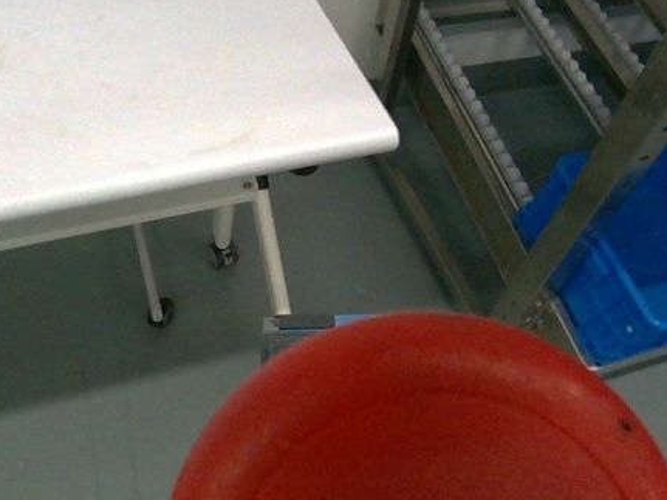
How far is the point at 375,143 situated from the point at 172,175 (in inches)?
7.49

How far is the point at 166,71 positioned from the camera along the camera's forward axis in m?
0.615

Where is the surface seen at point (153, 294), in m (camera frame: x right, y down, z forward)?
(-0.341, 0.086, 1.179)

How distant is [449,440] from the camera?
0.066m

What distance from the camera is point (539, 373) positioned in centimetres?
7.0

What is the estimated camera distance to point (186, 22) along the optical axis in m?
0.668

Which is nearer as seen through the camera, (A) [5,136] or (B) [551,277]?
(A) [5,136]

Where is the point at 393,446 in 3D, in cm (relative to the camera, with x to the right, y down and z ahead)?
(0.6, 2.1, 6.5)

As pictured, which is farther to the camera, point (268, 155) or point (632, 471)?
point (268, 155)

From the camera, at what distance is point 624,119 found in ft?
2.696

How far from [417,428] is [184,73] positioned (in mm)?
603

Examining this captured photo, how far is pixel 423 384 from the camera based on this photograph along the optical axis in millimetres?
68

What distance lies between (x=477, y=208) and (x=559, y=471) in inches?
48.13

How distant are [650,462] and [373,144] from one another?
545mm

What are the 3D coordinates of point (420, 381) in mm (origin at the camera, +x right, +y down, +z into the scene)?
(9, 14, 68)

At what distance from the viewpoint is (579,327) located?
1072mm

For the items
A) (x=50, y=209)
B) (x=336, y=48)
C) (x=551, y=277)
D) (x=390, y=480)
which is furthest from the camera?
(x=551, y=277)

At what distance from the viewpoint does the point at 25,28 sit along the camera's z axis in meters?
0.631

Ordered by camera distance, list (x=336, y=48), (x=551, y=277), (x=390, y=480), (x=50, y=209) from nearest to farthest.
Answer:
(x=390, y=480)
(x=50, y=209)
(x=336, y=48)
(x=551, y=277)

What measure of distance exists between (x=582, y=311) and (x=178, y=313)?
0.760 m

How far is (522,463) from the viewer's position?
0.215ft

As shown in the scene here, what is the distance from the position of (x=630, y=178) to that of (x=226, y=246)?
0.761 meters

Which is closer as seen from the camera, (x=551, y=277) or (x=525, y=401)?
(x=525, y=401)
